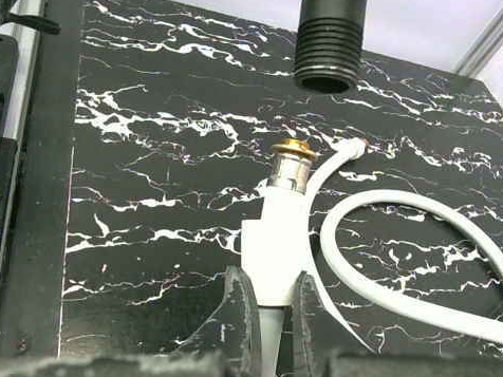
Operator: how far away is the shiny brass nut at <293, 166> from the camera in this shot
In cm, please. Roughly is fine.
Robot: The camera is 14cm from the shiny brass nut at <293, 166>.
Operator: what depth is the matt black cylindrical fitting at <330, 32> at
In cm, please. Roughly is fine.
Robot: 12cm or so.
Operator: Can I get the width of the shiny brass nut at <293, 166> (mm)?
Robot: About 12mm, judging by the image.
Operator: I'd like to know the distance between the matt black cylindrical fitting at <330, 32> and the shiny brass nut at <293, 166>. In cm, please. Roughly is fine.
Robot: Approximately 4cm.
